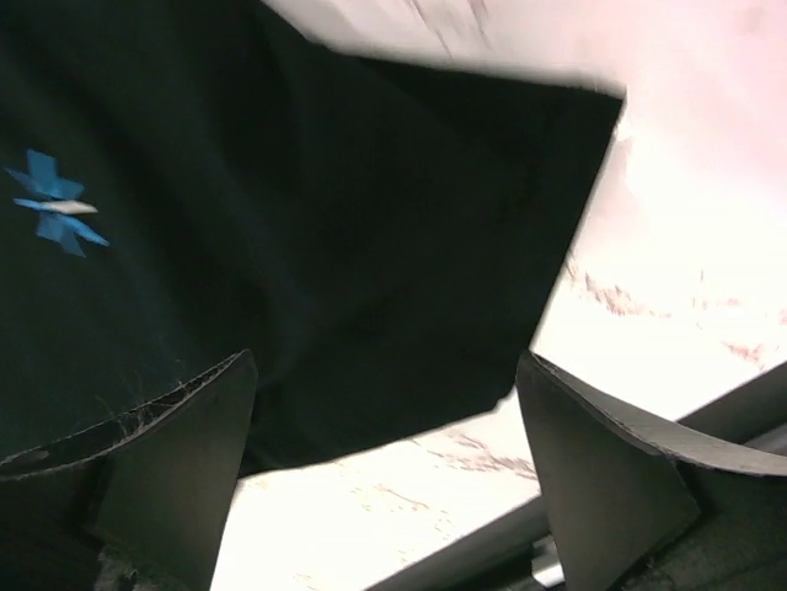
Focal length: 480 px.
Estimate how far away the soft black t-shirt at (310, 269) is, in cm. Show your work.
True span ≈ 20.4 cm
Endpoints: (310, 42), (310, 462)
Span in pixels = 462 - 42 = 420 px
Depth = focal length × true span / span in pixels = 480 × 20.4 / 420 = 23.3 cm
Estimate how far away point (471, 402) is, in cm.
22.4
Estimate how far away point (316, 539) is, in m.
0.293
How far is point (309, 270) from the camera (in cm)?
21.7
